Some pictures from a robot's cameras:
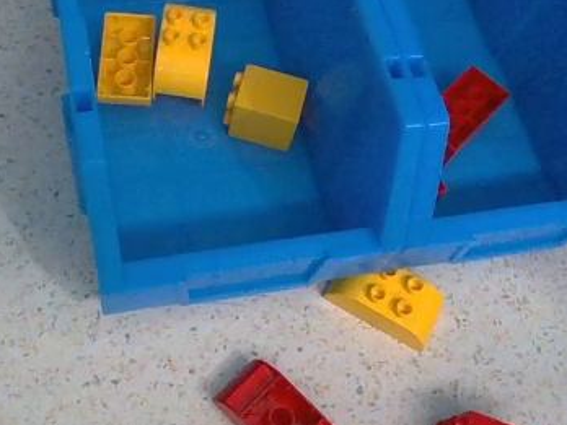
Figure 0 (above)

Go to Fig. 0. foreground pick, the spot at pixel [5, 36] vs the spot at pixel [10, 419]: The spot at pixel [10, 419]
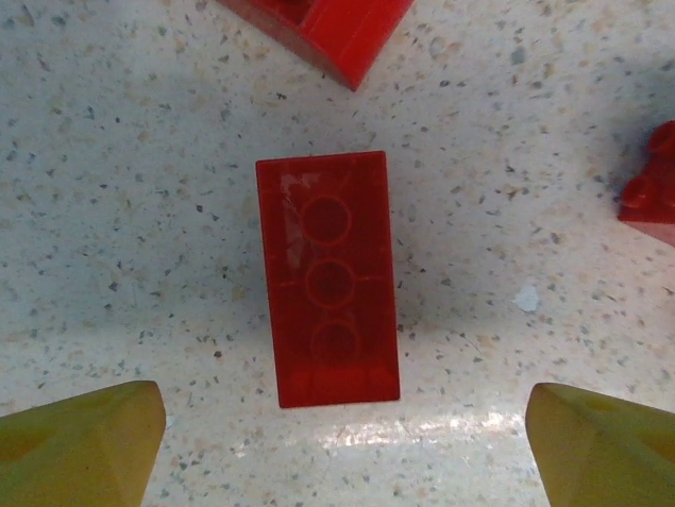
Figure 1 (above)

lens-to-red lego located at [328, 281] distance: 10.5 cm
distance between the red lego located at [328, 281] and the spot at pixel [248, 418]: 5.9 cm
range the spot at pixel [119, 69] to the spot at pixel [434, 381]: 13.3 cm
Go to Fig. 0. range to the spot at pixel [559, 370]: 37.8 cm
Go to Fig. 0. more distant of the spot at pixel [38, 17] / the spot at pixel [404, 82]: The spot at pixel [38, 17]
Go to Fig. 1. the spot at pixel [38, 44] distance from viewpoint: 11.9 cm
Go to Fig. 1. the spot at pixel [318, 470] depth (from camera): 13.4 cm
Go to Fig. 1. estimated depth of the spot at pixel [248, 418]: 13.2 cm
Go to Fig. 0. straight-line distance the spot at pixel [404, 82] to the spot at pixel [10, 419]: 25.2 cm
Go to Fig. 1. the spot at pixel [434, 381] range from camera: 13.0 cm
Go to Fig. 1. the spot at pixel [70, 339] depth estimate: 12.9 cm
